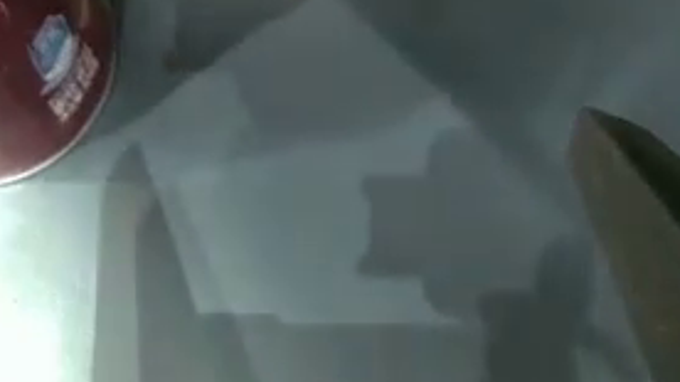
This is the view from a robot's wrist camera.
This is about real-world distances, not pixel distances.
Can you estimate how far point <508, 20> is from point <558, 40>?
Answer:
14 millimeters.
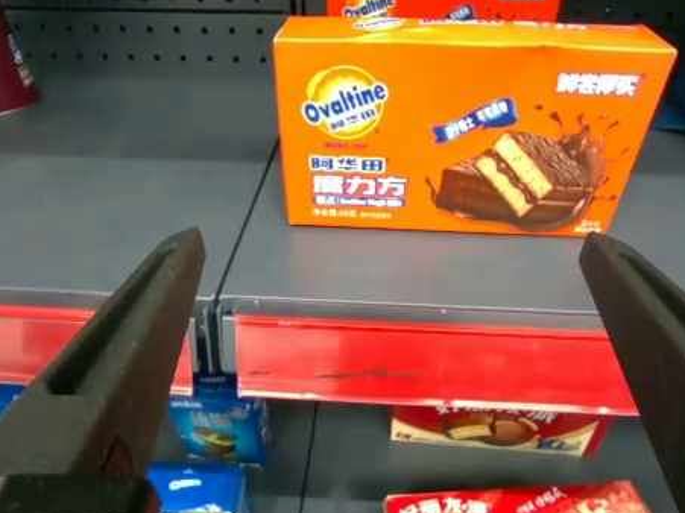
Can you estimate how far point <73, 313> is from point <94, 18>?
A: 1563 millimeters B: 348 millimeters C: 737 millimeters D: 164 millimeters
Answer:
B: 348 millimeters
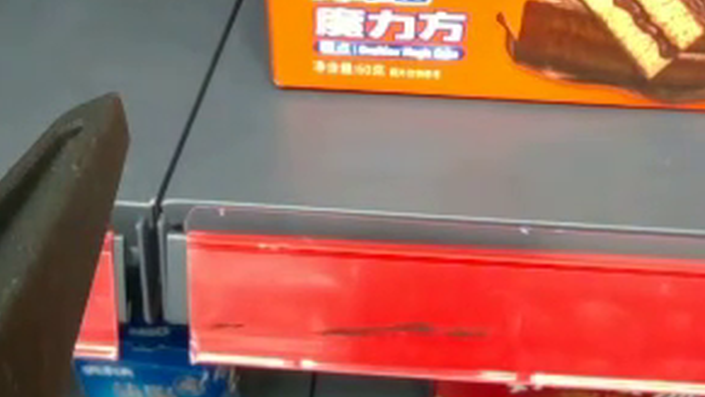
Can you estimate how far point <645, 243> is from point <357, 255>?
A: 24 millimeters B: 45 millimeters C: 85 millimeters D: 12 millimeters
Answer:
C: 85 millimeters
